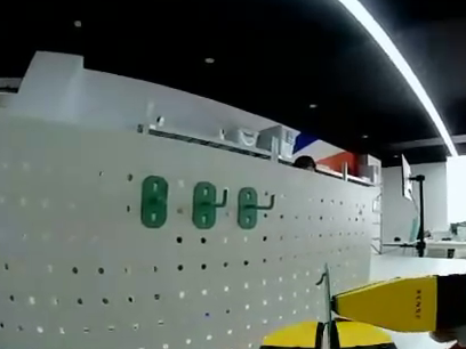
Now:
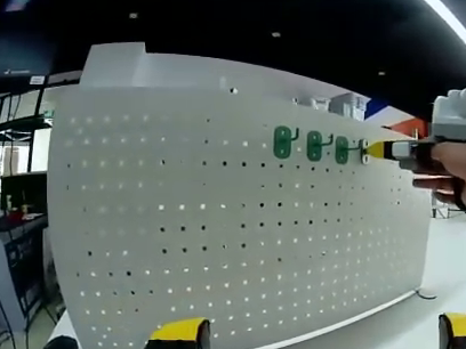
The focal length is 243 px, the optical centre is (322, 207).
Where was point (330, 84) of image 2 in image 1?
[260, 117]
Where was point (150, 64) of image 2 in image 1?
[84, 84]
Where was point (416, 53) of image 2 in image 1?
[350, 85]
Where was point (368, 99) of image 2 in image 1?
[297, 133]
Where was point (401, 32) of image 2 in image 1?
[337, 63]
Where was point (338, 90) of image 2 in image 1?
[267, 123]
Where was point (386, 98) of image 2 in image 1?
[316, 132]
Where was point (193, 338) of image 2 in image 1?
on the gripper
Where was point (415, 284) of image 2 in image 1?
out of view
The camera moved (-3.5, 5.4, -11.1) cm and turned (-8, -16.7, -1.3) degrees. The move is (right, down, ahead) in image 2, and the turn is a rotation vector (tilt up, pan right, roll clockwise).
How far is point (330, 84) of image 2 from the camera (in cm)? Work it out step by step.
Match in image 1: (260, 117)
Lens distortion: too large to triangulate
Estimated depth ≈ 328.7 cm
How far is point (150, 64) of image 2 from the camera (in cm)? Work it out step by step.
Match in image 1: (84, 84)
Lens distortion: too large to triangulate
Estimated depth ≈ 183.8 cm
